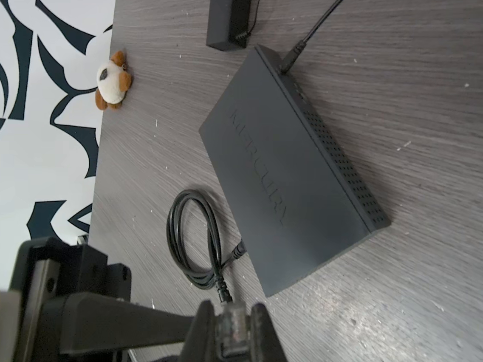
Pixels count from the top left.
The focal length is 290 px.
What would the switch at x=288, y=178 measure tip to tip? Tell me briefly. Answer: It's 15.8 centimeters long.
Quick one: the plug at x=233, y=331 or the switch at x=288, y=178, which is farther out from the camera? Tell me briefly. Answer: I'd go with the switch.
